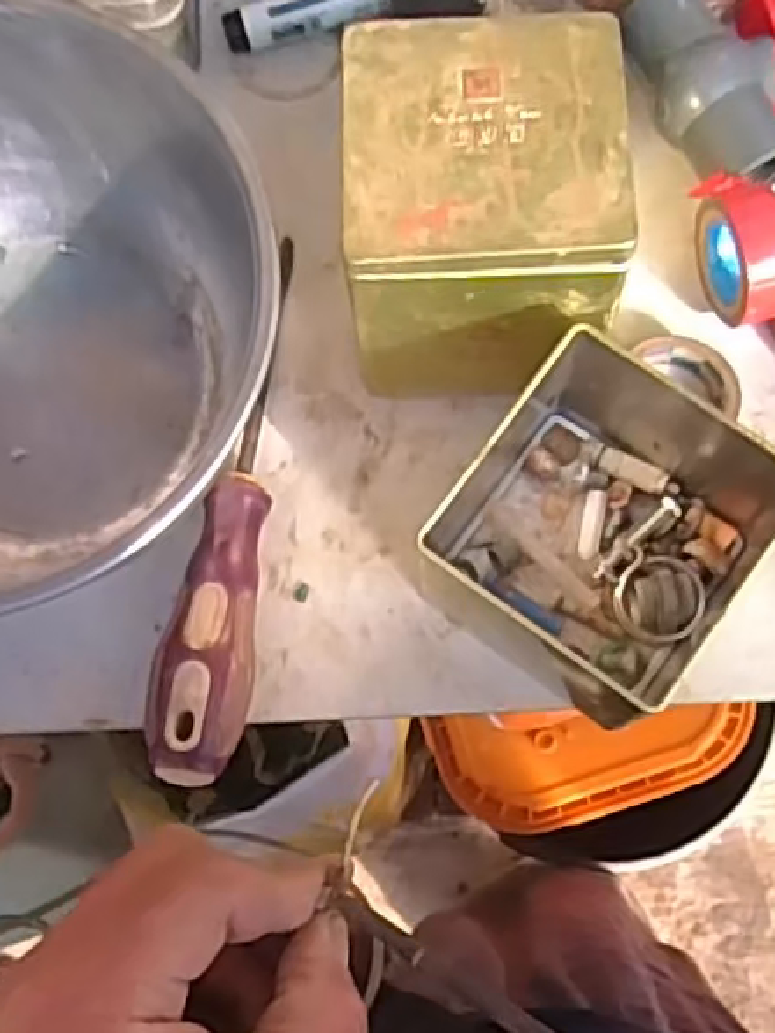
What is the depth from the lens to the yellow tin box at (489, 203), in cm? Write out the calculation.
Edge pixels: (489, 17), (489, 393)
True size parallel to the image plane ≈ 12.1 cm
Size in pixels = 393 - 17 = 376 px
Focal length ≈ 1060 px
Distance from the camera = focal length * true size / size in pixels = 1060 * 12.1 / 376 = 34.1 cm
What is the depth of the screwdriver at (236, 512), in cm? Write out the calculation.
Edge pixels: (280, 312), (202, 786)
True size parallel to the image plane ≈ 16.6 cm
Size in pixels = sqrt((280 - 202)^2 + (786 - 312)^2) = 480 px
Distance from the camera = focal length * true size / size in pixels = 1060 * 16.6 / 480 = 36.7 cm
